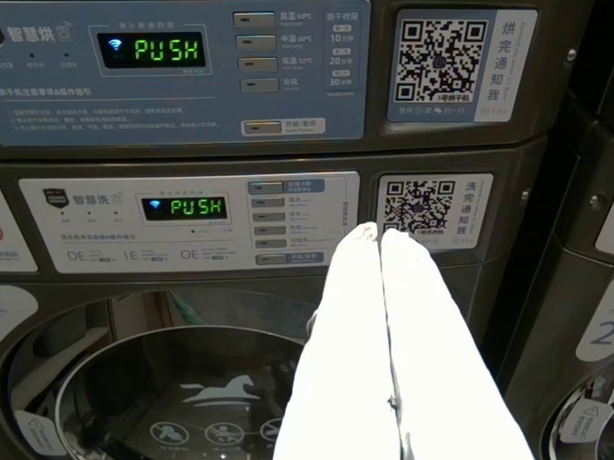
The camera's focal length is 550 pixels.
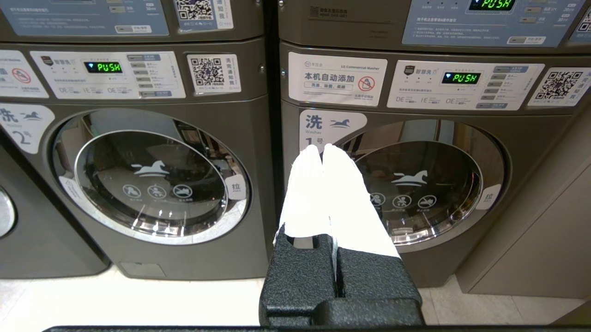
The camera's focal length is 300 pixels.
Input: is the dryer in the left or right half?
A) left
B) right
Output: A
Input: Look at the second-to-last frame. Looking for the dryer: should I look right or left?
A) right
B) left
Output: B
